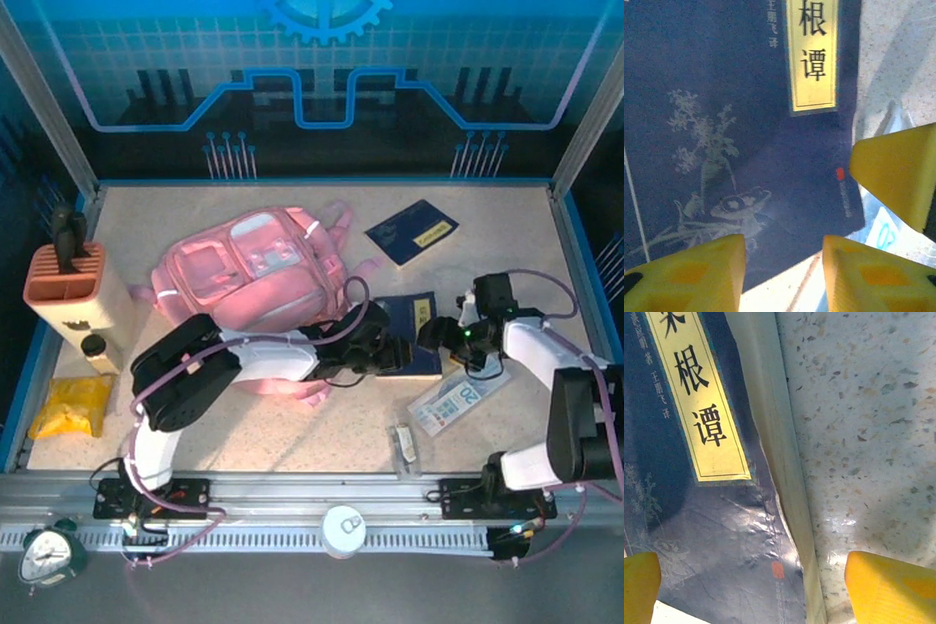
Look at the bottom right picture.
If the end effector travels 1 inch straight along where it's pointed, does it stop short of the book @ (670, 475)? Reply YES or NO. YES
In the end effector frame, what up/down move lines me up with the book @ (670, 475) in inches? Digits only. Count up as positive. +0.5
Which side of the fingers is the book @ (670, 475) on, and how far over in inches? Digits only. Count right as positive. -1.6
